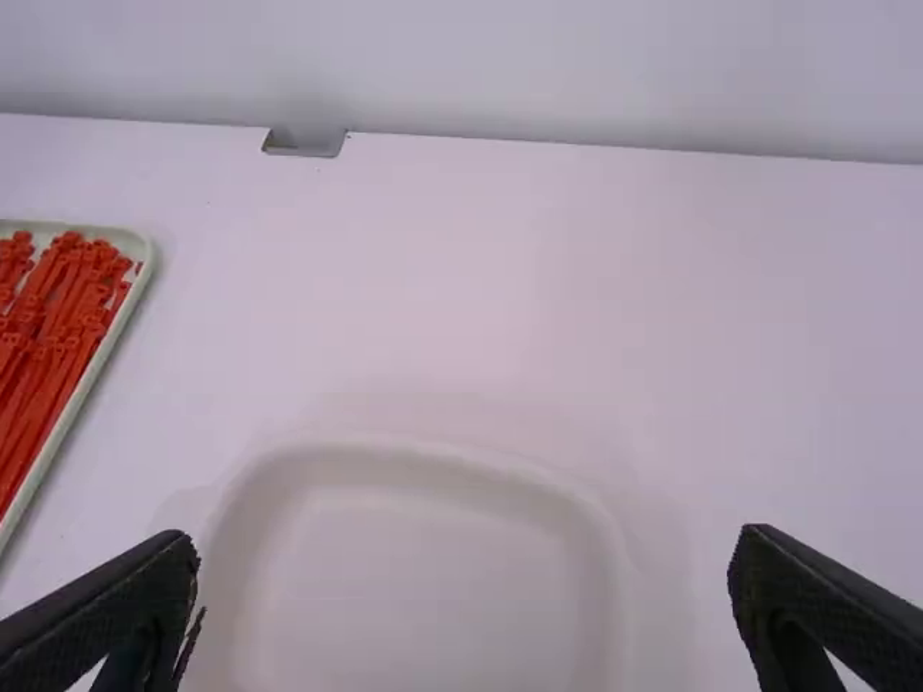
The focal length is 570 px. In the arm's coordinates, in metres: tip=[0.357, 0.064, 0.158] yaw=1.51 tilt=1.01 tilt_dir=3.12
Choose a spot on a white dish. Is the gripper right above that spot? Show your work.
White dish: at (417, 454)
Spot straight below the gripper: (493, 647)
Offset right in the picture: about -0.034 m
Offset up in the picture: about 0.081 m
Picture right, in the arm's axes = (cos(yaw), sin(yaw)) = (cos(1.51), sin(1.51)) = (0.061, 0.998)
Picture up, in the arm's axes = (-sin(yaw), cos(yaw)) = (-0.998, 0.061)
Move = offset right * picture right + offset up * picture up = -0.034 * (0.061, 0.998) + 0.081 * (-0.998, 0.061) = (-0.083, -0.029) m
Target = tip + move = (0.357, 0.064) + (-0.083, -0.029) = (0.274, 0.035) m
Length of the move = sqrt((-0.083)^2 + (-0.029)^2) = 0.088 m
Lined up (within 0.02 m)? 0.088 >= 0.02, so no
